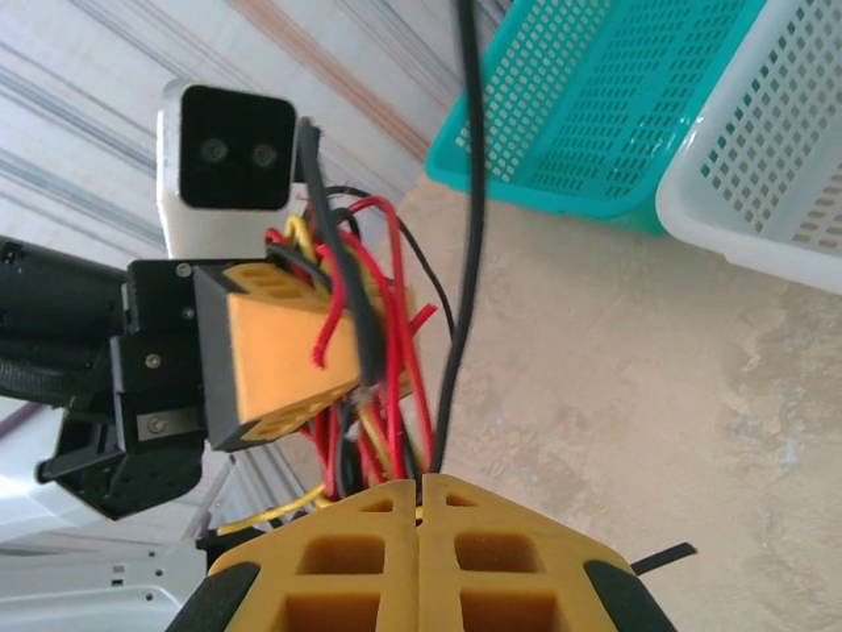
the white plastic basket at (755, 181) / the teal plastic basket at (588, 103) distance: 244 millimeters
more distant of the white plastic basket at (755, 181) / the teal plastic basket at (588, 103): The teal plastic basket
